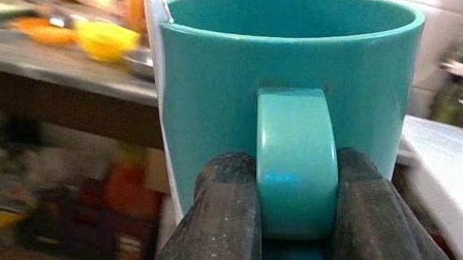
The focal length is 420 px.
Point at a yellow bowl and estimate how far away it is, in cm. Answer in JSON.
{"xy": [105, 42], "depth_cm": 73.6}
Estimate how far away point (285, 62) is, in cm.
9.1
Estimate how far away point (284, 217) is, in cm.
7.8
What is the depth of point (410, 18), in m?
0.128
